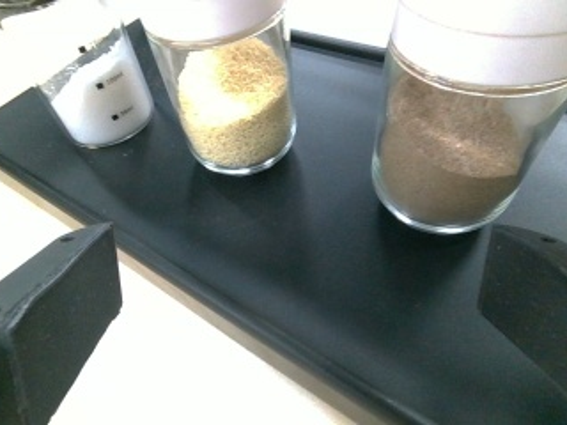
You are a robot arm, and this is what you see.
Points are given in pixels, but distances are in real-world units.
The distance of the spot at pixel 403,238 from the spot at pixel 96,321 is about 13.3cm.
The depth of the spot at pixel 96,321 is 8.1cm.
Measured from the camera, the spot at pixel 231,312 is 15.9cm away.
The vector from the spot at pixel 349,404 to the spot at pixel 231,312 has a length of 5.7cm.
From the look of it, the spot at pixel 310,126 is 22.3cm from the camera.
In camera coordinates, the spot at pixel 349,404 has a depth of 13.8cm.
